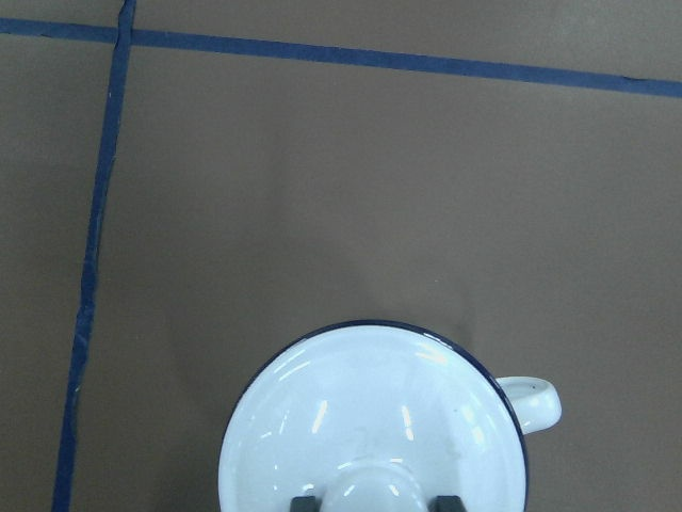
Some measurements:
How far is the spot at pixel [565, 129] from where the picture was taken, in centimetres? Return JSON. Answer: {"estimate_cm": 29.0}
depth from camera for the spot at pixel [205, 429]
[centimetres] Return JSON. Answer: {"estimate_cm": 28.1}
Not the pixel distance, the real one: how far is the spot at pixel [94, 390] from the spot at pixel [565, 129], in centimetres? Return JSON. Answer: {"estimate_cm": 31.2}
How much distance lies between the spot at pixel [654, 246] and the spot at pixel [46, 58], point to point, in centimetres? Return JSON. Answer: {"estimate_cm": 37.6}
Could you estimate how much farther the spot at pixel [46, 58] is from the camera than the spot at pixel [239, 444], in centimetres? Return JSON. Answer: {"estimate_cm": 11.4}
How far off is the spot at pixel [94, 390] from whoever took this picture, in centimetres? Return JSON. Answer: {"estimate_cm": 28.2}
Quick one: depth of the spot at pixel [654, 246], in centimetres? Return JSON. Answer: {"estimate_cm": 28.5}
